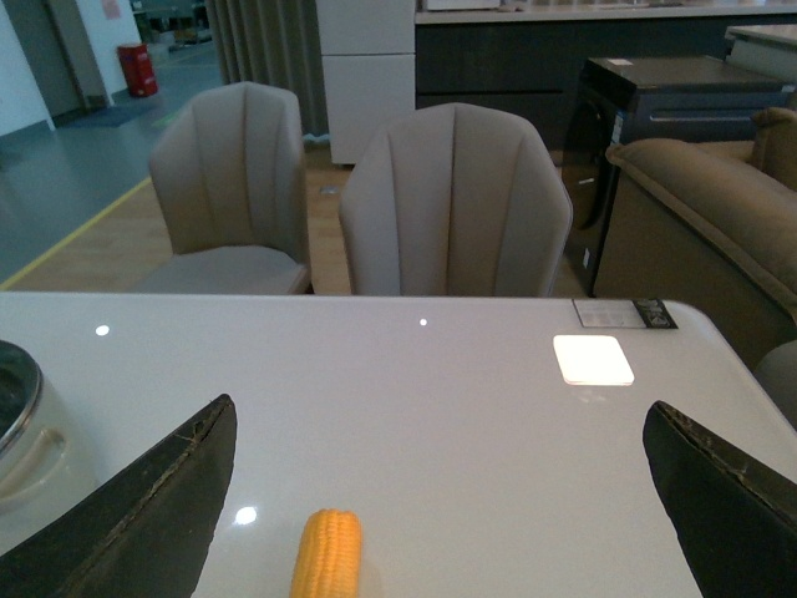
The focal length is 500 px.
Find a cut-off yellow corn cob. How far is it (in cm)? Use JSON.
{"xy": [328, 553], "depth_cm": 36.3}
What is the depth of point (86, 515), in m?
0.07
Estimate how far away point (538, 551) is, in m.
0.43
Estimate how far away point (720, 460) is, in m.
0.08
